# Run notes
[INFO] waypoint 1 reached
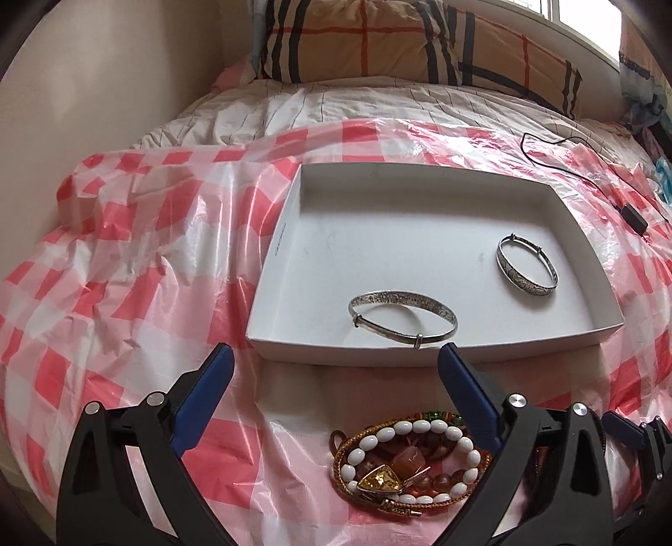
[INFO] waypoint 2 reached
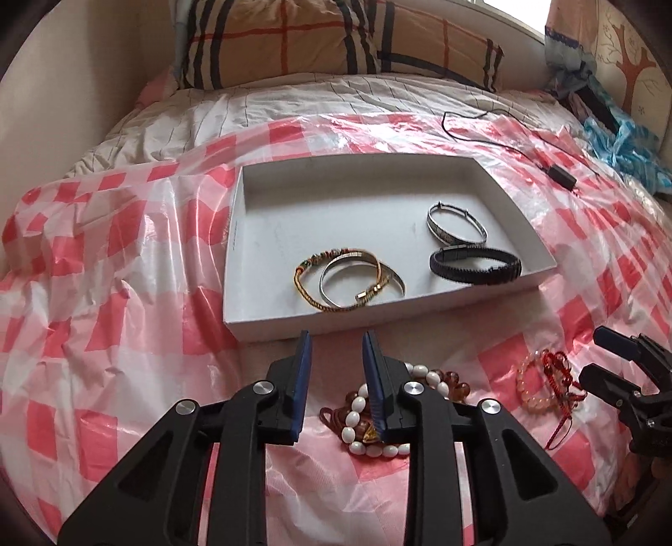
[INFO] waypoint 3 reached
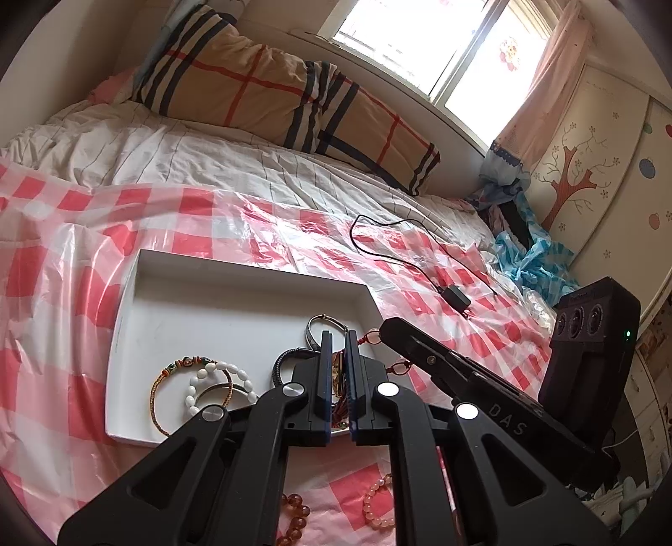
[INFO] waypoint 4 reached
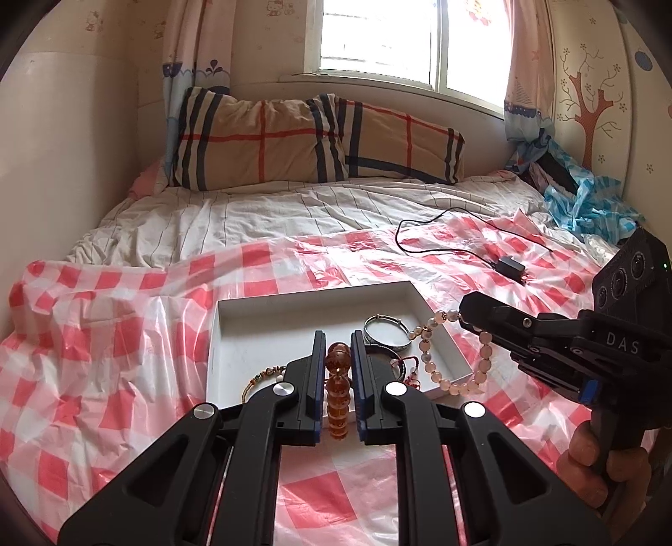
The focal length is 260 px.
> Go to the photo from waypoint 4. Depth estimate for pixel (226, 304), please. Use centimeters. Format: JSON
{"answer_cm": 33.3}
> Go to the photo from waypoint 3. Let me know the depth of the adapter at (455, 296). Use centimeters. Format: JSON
{"answer_cm": 53.6}
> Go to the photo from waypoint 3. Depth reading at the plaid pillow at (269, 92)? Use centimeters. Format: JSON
{"answer_cm": 63.2}
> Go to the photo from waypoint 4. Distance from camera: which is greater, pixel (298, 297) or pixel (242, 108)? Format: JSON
{"answer": "pixel (242, 108)"}
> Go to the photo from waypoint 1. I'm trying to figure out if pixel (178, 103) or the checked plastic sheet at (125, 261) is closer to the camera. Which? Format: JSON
{"answer": "checked plastic sheet at (125, 261)"}
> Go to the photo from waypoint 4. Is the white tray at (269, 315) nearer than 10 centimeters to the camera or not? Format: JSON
{"answer": false}
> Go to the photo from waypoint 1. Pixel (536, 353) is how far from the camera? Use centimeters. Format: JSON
{"answer_cm": 13.1}
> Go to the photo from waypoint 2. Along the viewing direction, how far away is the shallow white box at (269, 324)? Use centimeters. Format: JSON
{"answer_cm": 15.4}
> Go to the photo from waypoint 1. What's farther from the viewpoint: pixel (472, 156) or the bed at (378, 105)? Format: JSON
{"answer": "bed at (378, 105)"}
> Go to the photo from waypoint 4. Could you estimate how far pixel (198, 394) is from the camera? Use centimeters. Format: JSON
{"answer_cm": 24.4}
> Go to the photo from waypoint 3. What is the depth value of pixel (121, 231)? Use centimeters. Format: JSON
{"answer_cm": 25.0}
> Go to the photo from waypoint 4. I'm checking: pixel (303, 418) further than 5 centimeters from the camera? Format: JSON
{"answer": true}
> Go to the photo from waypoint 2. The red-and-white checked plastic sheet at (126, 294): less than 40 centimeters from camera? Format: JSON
{"answer": true}
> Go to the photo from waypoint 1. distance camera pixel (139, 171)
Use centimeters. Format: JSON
{"answer_cm": 27.8}
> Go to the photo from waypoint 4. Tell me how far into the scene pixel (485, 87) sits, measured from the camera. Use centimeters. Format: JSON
{"answer_cm": 100.3}
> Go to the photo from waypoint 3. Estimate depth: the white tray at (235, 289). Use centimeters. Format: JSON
{"answer_cm": 27.9}
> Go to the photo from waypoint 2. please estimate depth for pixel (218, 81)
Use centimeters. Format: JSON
{"answer_cm": 58.5}
